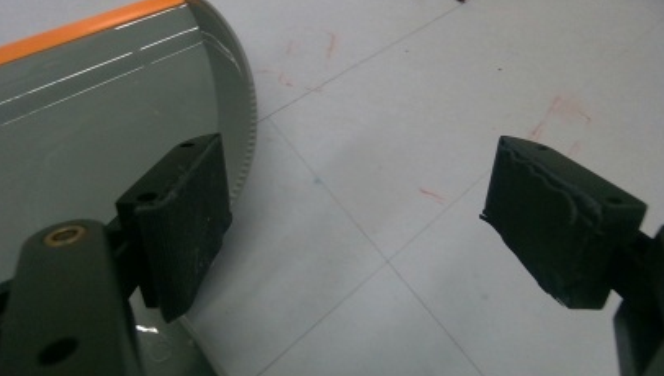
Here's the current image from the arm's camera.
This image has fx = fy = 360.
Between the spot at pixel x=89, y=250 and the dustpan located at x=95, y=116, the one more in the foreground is the spot at pixel x=89, y=250.
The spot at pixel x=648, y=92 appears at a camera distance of 22.3 cm.
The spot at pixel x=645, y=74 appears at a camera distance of 22.9 cm.
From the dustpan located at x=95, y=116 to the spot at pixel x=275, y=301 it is 12.1 cm.
